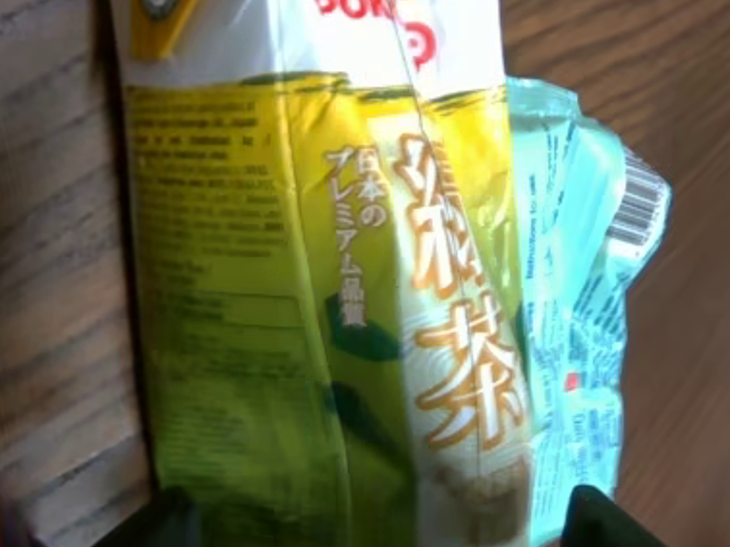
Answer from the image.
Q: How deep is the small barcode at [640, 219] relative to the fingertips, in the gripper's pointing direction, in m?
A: The gripper's remaining advance to be level with the small barcode at [640, 219] is 0.071 m.
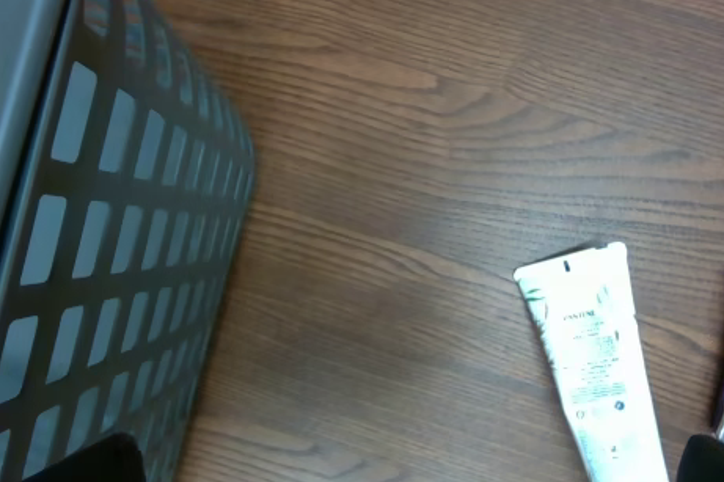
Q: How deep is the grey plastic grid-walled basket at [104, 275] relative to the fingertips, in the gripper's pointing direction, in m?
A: The gripper's remaining advance to be level with the grey plastic grid-walled basket at [104, 275] is 0.092 m.
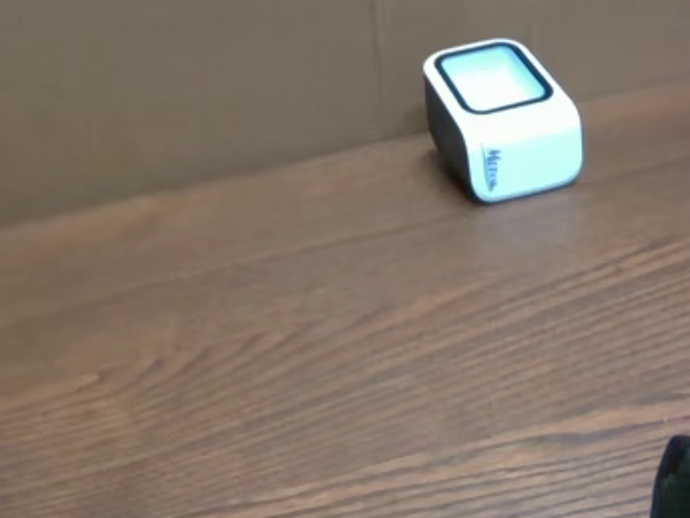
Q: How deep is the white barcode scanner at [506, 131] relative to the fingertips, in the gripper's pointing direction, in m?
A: The gripper's remaining advance to be level with the white barcode scanner at [506, 131] is 0.386 m.
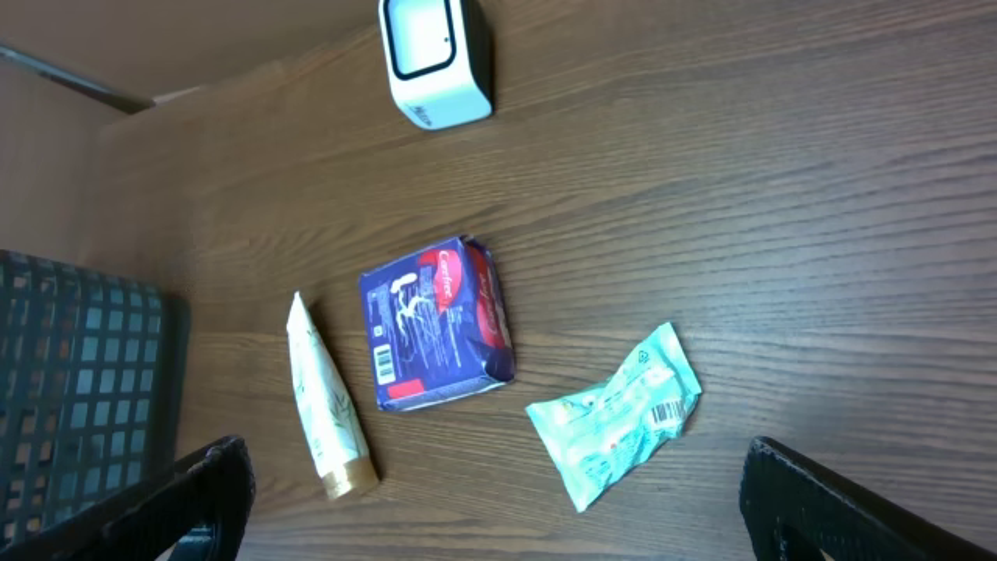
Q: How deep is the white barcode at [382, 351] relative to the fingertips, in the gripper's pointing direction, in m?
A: The gripper's remaining advance to be level with the white barcode at [382, 351] is 0.309 m.
